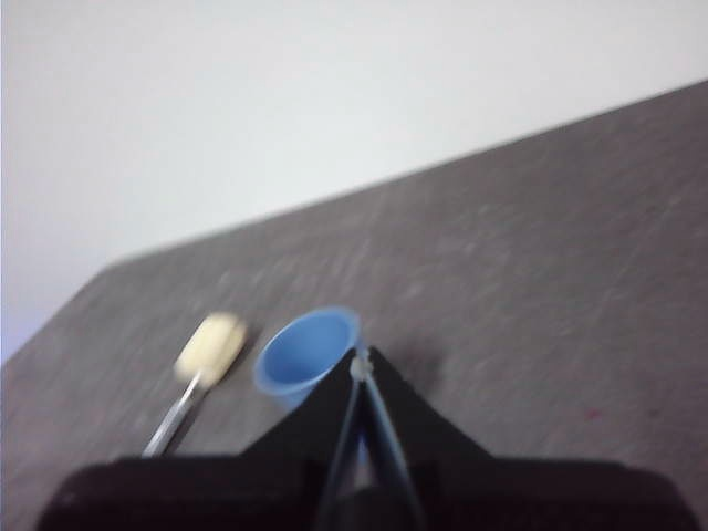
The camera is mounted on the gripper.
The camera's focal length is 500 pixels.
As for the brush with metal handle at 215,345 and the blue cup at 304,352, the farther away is the brush with metal handle.
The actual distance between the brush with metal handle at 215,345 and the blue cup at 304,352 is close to 0.20 m.
